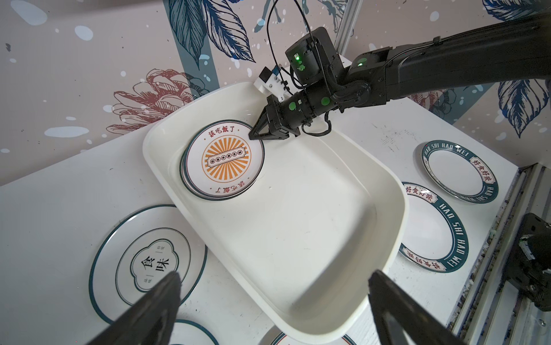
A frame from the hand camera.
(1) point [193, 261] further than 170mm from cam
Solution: yes
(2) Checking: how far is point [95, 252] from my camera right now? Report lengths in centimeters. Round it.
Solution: 34cm
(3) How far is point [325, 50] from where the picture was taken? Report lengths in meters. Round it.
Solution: 0.30m
